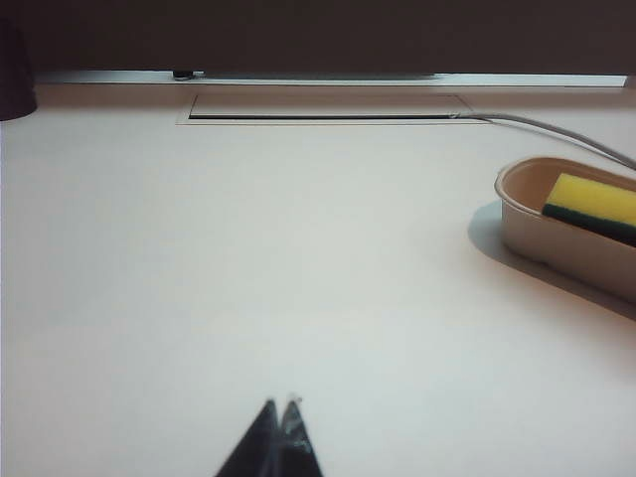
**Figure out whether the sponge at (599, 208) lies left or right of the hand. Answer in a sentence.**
With respect to the fingers, the sponge at (599, 208) is located on the right.

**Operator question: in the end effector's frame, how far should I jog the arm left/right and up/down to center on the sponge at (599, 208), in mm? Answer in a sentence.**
The in-plane displacement from the gripper axis to the sponge at (599, 208) amounts to 187 mm right and 47 mm down.

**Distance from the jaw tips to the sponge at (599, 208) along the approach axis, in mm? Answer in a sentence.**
Measured along the approach axis, the fingertips are short of the sponge at (599, 208) by 209 mm.

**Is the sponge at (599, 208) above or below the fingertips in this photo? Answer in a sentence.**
In the photo, the sponge at (599, 208) is above the fingertips.

